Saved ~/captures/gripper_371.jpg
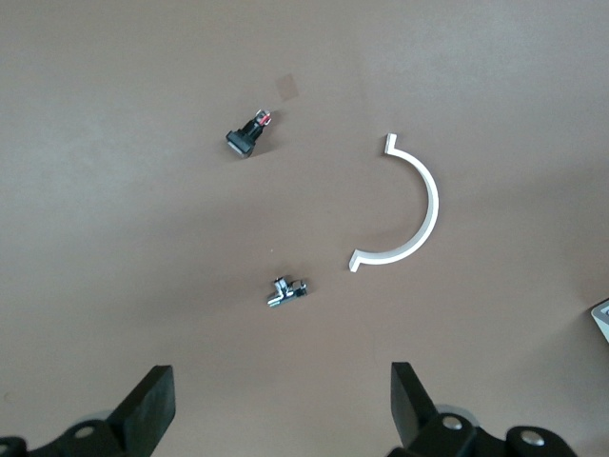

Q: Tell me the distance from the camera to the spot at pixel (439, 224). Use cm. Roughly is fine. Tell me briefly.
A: It's roughly 52 centimeters from the lens.
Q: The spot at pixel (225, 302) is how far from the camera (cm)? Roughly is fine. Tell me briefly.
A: Estimated at 56 centimeters.
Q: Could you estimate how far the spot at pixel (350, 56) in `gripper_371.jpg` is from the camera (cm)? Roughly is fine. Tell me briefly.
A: Looks like 47 centimeters.
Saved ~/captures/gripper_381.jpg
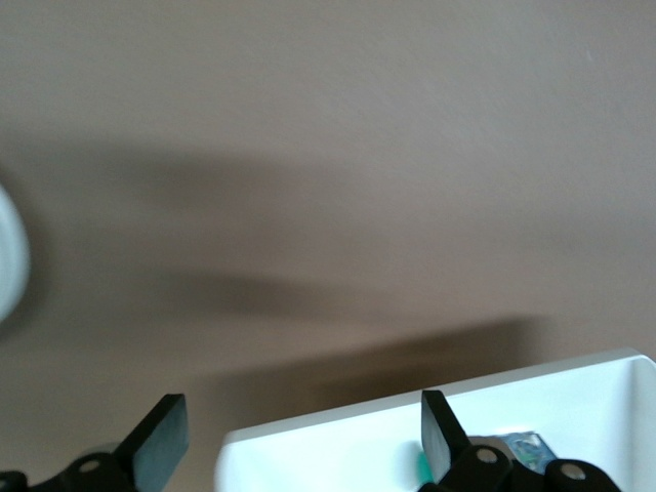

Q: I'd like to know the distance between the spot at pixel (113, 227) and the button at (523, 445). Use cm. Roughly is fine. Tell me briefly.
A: roughly 31 centimeters
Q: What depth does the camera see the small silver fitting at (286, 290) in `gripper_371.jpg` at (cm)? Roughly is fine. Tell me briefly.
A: I'd estimate 53 centimeters.
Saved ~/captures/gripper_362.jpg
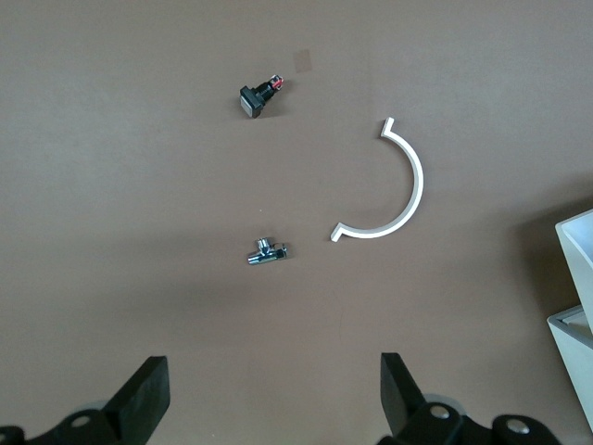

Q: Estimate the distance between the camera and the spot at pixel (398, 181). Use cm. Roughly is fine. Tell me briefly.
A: Maybe 53 centimeters.
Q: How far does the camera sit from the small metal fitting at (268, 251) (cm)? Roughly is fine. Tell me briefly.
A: Roughly 54 centimeters.
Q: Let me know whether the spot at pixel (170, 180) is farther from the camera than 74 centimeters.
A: no
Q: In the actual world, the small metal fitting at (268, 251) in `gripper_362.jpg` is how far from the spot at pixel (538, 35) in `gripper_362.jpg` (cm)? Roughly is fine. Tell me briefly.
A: 49 centimeters
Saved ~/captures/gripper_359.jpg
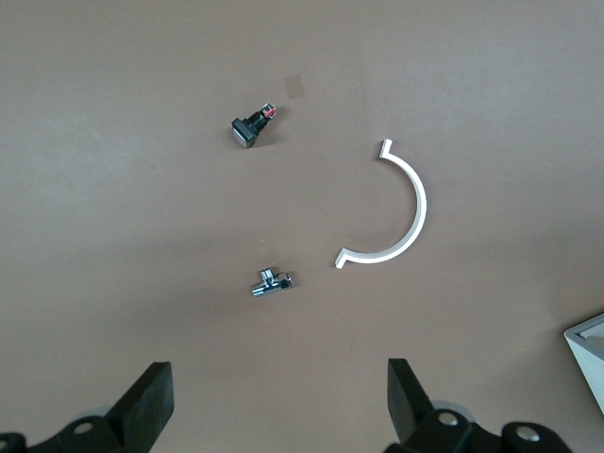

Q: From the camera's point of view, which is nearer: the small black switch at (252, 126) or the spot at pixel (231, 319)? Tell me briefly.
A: Should be the small black switch at (252, 126).
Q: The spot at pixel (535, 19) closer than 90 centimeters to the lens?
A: yes
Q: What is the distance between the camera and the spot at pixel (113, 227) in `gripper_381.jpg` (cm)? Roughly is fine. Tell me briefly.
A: Roughly 27 centimeters.
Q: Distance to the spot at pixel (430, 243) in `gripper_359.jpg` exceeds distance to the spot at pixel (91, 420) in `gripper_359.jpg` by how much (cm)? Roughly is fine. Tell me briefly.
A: 43 centimeters farther.
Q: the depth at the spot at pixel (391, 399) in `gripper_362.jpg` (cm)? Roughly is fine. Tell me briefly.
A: It's about 13 centimeters away.
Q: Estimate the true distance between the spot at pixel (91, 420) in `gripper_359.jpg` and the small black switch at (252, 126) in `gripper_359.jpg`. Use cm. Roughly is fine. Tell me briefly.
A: 42 centimeters
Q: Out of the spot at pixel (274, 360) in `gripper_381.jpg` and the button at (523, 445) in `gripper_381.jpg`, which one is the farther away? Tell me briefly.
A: The spot at pixel (274, 360) in `gripper_381.jpg`, I'd say.
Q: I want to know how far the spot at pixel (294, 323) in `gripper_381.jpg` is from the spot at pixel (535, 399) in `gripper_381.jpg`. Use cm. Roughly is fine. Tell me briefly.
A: Somewhere around 17 centimeters.
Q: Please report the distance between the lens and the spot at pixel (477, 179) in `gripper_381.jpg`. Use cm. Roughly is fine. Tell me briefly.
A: Depth: 28 centimeters.
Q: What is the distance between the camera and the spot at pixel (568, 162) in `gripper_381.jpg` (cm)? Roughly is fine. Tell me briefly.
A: It's roughly 28 centimeters from the lens.
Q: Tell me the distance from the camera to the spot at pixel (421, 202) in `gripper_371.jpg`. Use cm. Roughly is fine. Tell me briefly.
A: 51 centimeters, roughly.
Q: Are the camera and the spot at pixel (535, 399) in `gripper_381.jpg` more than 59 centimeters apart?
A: no
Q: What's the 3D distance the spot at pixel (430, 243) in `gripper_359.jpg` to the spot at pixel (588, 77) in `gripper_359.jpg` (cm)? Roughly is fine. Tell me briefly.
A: approx 30 centimeters
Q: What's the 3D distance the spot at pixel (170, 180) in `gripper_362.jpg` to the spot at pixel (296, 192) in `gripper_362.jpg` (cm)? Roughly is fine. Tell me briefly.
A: Straight line: 19 centimeters.
